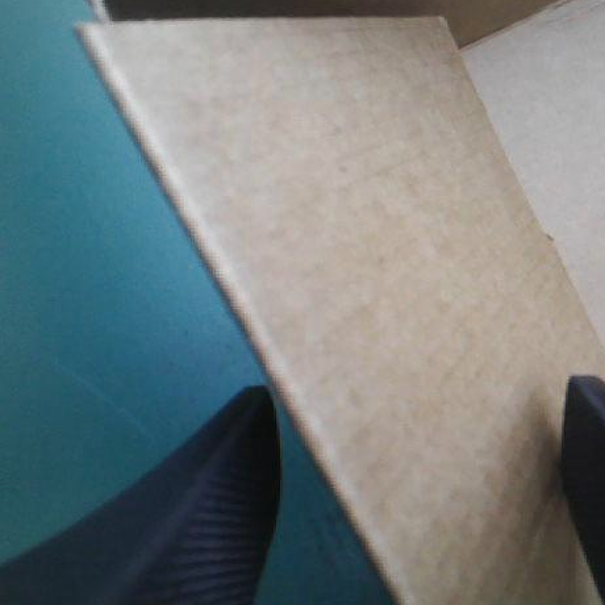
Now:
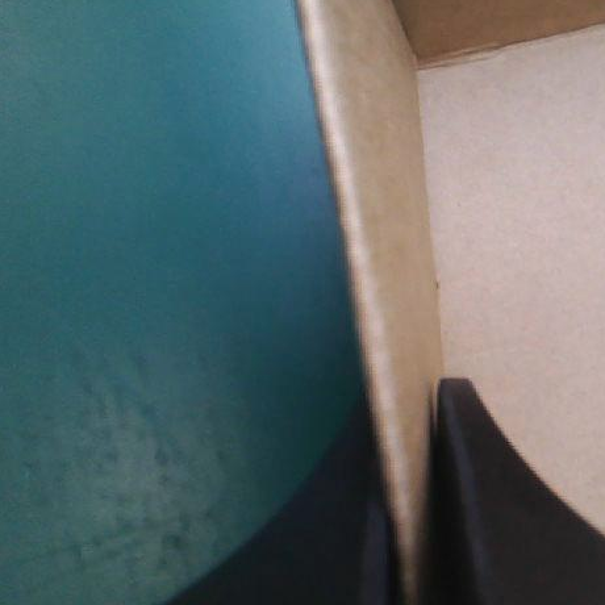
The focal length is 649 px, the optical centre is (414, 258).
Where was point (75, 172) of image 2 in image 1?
[64, 273]
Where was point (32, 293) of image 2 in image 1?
[42, 346]
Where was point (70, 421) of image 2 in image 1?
[73, 418]
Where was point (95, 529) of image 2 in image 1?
[95, 482]
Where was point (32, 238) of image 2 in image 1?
[40, 314]
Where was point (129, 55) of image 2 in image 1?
[90, 205]
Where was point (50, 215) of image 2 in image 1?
[50, 299]
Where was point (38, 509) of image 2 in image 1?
[57, 478]
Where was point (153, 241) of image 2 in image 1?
[114, 303]
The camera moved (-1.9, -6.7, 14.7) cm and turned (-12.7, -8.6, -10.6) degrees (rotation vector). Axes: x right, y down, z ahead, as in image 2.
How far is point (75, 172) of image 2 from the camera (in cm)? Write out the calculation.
Match in image 1: (64, 273)
Lens distortion: small
Corrected for the turn = (64, 273) rotated by (12.7, 8.6, 10.6) degrees = (189, 78)
Parallax in x = 189 - 75 = 114 px
Pixels from centre = 189 - 414 = -225 px
Depth = (focal length * move right - pixels from centre * move ahead) / parallax = (649 * (-1.9) - (-225) * 14.7) / 114 = (-1233.1 - (-3307.5)) / 114 = 2074.4 / 114 = 18.2 cm
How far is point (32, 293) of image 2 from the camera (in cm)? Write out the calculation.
Match in image 1: (42, 346)
Lens distortion: small
Corrected for the turn = (42, 346) rotated by (12.7, 8.6, 10.6) degrees = (164, 144)
Parallax in y = 144 - 293 = -149 px
Pixels from centre = 144 - 258 = -114 px
Depth = (focal length * move down - pixels from centre * move ahead) / parallax = (649 * (-6.7) - (-114) * 14.7) / (-149) = (-4348.3 - (-1675.8)) / (-149) = -2672.5 / (-149) = 17.9 cm
